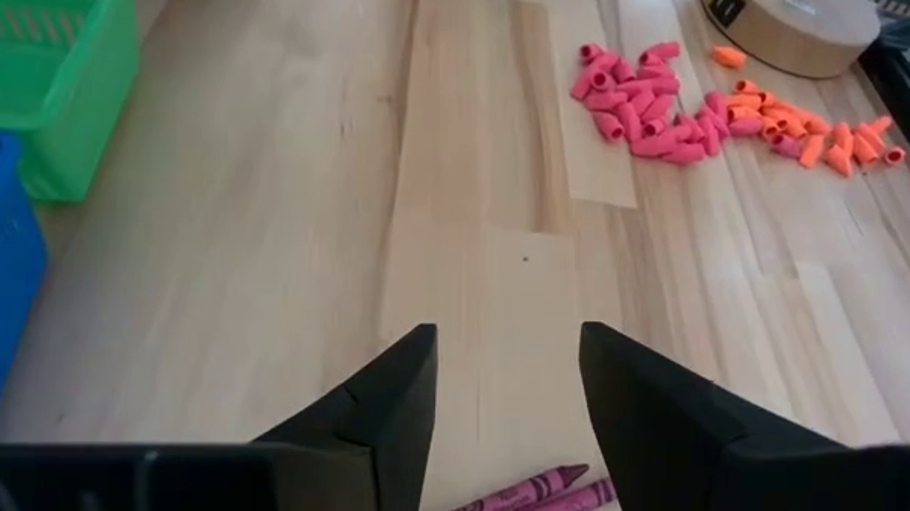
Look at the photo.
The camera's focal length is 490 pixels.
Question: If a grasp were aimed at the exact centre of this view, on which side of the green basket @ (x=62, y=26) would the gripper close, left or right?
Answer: right

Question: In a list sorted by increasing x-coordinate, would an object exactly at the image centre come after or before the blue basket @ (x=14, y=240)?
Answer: after

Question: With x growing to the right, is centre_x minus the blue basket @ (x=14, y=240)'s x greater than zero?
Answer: yes

